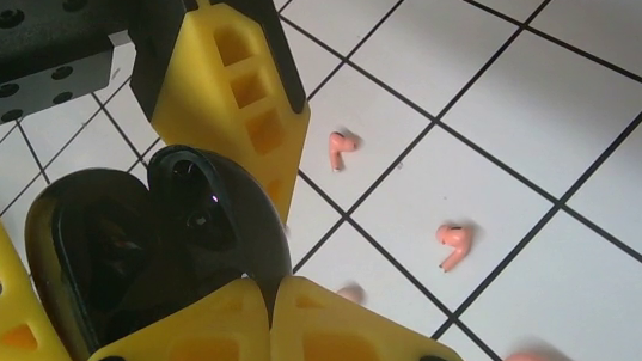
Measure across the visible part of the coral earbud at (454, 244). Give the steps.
Real span ≈ 2.7 cm
Opposite edges: (454, 225), (454, 265)
Apparent span = 265 - 225 = 40 px
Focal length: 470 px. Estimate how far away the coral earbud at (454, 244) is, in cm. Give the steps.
Distance from the camera = focal length · real span / apparent span = 470 · 2.7 / 40 = 31.7 cm
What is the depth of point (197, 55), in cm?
11.5
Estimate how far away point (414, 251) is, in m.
0.328
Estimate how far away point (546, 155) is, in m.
0.316
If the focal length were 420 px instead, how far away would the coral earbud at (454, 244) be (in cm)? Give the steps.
Distance from the camera = focal length · real span / apparent span = 420 · 2.7 / 40 = 28.4 cm
